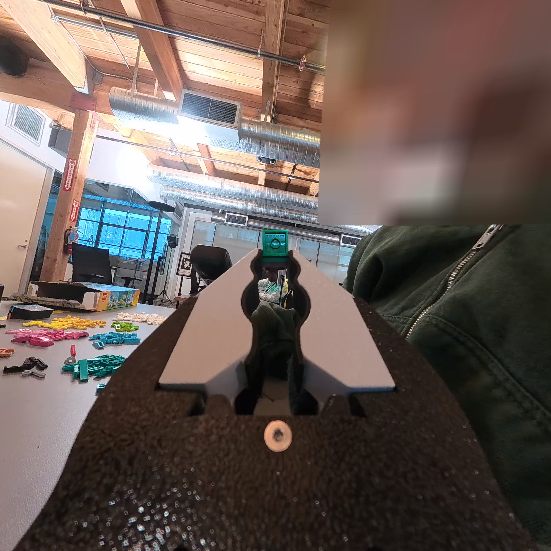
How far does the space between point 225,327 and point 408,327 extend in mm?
189

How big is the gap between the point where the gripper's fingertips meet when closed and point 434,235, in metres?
0.187

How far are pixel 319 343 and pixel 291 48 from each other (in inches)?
136.55

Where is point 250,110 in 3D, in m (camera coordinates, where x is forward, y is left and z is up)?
(3.405, 0.370, 2.437)

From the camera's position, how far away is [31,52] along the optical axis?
3.051m

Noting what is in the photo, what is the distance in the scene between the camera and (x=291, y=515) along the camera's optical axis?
40 mm

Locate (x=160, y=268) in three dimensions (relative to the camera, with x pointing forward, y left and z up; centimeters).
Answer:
(464.2, 230.2, 14.1)

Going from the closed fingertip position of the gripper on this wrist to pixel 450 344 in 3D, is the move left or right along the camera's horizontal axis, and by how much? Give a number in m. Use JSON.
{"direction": "right", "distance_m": 0.123}

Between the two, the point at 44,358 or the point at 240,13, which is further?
the point at 240,13

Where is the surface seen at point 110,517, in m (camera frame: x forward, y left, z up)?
(0.039, 0.028, -0.041)

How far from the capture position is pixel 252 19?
90.24 inches

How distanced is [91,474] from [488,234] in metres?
0.274

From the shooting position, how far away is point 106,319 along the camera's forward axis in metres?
0.594

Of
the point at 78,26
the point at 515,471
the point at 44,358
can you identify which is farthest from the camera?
the point at 78,26

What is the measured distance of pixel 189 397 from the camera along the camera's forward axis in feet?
0.198

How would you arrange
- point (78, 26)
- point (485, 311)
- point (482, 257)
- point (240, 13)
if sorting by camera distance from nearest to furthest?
point (485, 311) → point (482, 257) → point (240, 13) → point (78, 26)

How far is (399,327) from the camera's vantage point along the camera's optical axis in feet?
0.717

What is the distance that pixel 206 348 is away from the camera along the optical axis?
0.074m

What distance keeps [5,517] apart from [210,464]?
0.177 metres

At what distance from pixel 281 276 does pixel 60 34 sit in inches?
149.75

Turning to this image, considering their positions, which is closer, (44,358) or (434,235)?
(434,235)

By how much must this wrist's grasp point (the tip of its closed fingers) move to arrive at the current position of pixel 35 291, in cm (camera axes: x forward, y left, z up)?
(49.4, 67.2, -6.0)

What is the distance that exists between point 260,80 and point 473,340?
12.399ft

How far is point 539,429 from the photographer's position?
11.5 cm

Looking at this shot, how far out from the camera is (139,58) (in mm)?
2680

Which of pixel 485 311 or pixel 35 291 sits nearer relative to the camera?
pixel 485 311

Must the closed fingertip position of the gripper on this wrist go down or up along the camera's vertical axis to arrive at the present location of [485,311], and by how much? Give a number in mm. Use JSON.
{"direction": "down", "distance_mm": 39}
